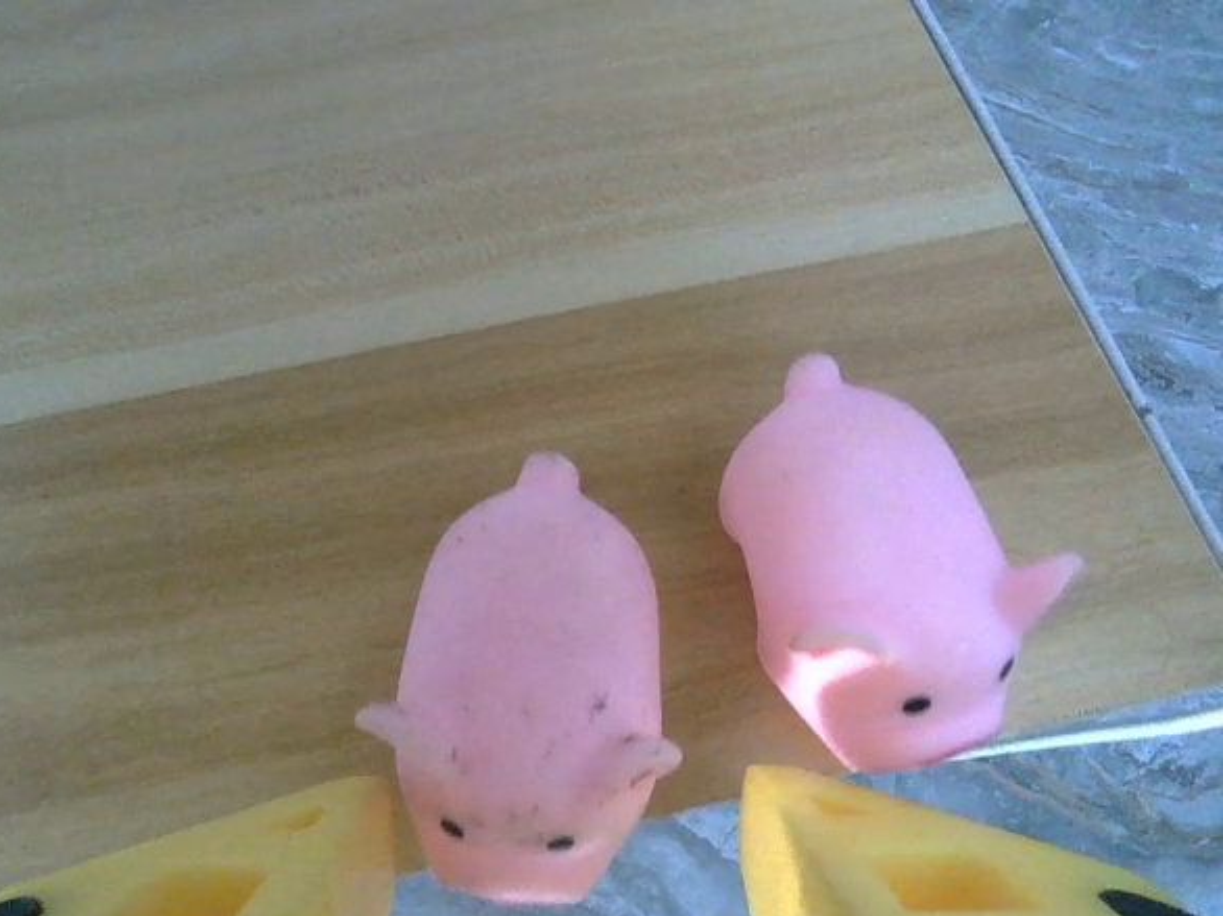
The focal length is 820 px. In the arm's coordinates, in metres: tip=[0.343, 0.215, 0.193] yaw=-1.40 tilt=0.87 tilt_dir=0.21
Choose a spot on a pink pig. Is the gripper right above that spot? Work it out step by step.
Pink pig: at (896, 610)
Spot straight below the gripper: (567, 810)
Offset right in the image ≈ 0.037 m
Offset up in the image ≈ 0.018 m
Image right, in the arm's axes = (cos(yaw), sin(yaw)) = (cos(-1.40), sin(-1.40)) = (0.170, -0.985)
Image up, in the arm's axes = (-sin(yaw), cos(yaw)) = (0.985, 0.170)
Move = offset right × image right + offset up × image up = 0.037 × (0.170, -0.985) + 0.018 × (0.985, 0.170) = (0.024, -0.033) m
Goal = tip + move = (0.343, 0.215) + (0.024, -0.033) = (0.367, 0.182) m
Distance to move = √(0.024² + (-0.033)²) = 0.041 m
Lined up (within 0.02 m)? 0.041 ≥ 0.02, so no
